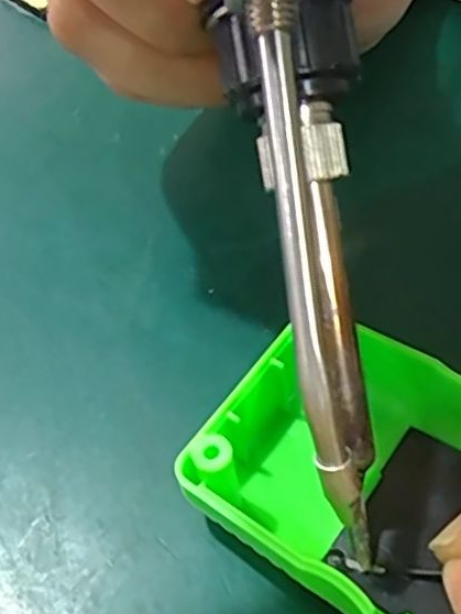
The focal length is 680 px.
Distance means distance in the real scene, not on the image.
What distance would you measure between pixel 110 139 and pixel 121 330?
6.8 cm

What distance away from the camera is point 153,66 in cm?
11.4

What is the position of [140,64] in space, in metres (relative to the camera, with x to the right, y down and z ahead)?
(-0.015, -0.041, 0.114)

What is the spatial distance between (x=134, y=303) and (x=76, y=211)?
36 millimetres

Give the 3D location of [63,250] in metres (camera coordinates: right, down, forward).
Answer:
(-0.041, -0.014, 0.163)

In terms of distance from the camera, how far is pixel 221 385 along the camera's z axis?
13.9cm

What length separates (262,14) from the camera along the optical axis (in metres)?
0.08

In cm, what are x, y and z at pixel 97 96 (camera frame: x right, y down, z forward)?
(-4.0, -6.3, 20.0)

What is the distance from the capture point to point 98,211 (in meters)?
0.17

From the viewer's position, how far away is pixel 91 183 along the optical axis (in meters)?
0.18

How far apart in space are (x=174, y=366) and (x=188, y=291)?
20 millimetres

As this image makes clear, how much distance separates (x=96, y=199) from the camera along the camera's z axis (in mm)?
174

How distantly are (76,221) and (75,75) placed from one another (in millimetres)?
65

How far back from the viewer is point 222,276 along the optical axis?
0.511 ft

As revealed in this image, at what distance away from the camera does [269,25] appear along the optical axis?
0.08 metres

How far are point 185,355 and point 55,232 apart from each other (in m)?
0.05

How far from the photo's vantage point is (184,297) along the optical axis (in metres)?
0.15

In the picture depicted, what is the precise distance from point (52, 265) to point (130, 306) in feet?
0.08
